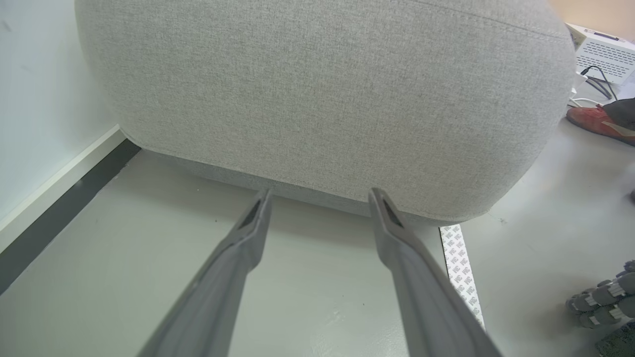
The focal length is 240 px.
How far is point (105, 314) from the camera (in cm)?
26.9
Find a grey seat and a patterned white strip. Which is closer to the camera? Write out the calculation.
Grey seat: at (318, 99), depth ~ 22.7 cm
Patterned white strip: at (457, 262), depth ~ 38.6 cm
Depths: 22.7 < 38.6
Closer to the camera: grey seat
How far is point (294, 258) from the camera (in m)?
0.36
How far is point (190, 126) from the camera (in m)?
0.28
